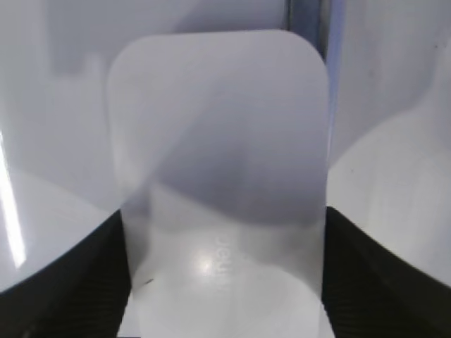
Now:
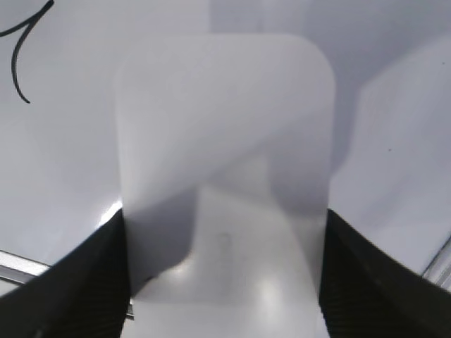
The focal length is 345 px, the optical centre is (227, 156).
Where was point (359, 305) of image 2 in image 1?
on the gripper
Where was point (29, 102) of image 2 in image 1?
out of view
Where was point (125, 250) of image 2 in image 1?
on the gripper
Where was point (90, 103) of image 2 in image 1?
out of view
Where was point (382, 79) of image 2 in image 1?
out of view
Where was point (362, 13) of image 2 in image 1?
out of view
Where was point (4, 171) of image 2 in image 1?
out of view
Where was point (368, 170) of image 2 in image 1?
[115, 47]
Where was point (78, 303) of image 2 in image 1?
on the gripper
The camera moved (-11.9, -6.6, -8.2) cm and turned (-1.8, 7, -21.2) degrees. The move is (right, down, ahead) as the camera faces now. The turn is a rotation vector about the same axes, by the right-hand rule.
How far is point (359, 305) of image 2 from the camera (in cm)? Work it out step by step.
Match in image 1: it moves with the camera, so can't triangulate
Estimated depth ~ 8.1 cm
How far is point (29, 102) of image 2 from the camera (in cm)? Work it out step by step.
Match in image 1: out of view, so can't triangulate
Estimated depth ~ 17.4 cm
